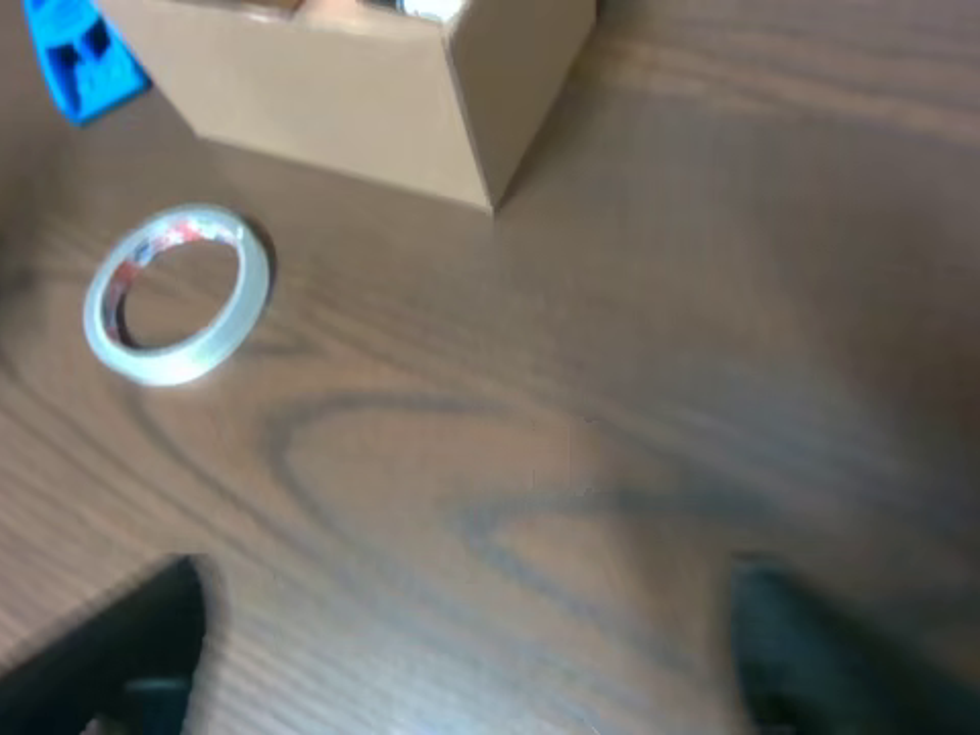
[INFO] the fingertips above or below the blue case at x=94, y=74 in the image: below
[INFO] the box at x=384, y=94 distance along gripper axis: 219mm
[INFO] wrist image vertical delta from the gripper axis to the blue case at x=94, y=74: 66mm up
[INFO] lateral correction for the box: left
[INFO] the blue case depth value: 412mm
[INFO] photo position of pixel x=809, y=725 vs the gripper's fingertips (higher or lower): lower
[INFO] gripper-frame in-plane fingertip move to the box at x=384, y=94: 34mm left and 59mm up
